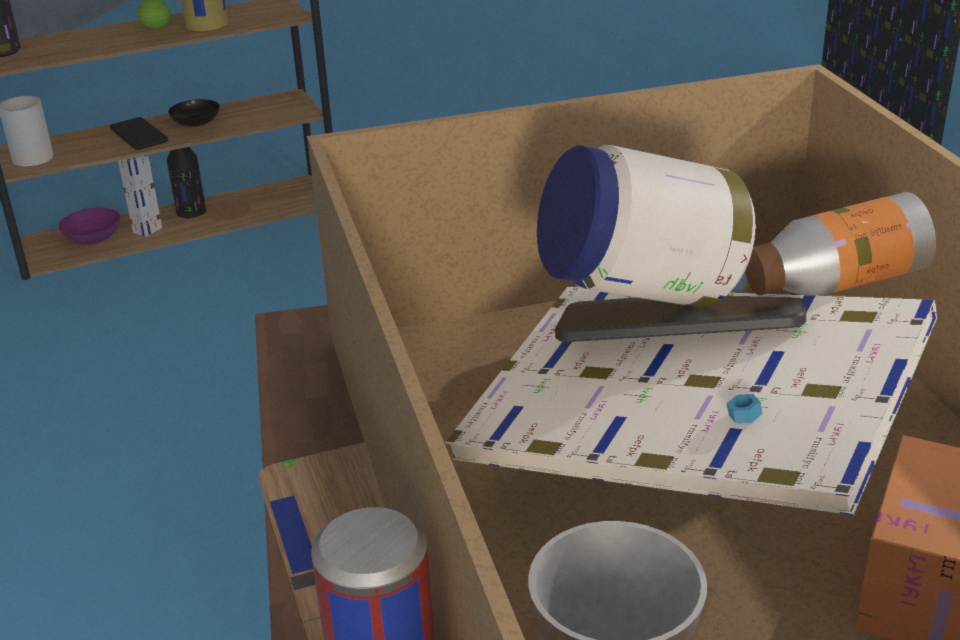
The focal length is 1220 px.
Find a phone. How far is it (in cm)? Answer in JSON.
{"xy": [677, 317], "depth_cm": 74.0}
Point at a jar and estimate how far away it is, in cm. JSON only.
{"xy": [645, 225], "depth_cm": 68.8}
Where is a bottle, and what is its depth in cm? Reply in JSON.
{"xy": [845, 248], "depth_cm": 73.1}
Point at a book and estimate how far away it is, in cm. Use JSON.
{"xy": [686, 391], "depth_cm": 70.7}
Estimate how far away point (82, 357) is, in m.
2.125
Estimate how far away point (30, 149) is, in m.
2.299
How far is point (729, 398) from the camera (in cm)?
68.9
